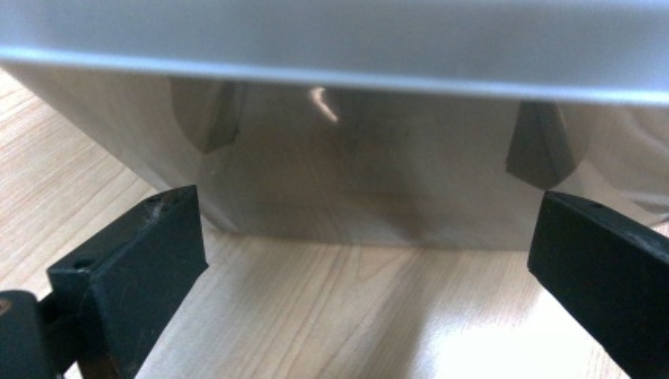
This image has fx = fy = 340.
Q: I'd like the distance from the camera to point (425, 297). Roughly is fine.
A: 6 in
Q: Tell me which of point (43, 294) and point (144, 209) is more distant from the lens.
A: Point (43, 294)
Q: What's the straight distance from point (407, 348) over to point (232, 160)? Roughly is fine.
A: 4 in
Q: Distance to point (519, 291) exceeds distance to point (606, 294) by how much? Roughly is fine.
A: 3 in
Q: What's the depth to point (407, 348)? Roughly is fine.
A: 5 in
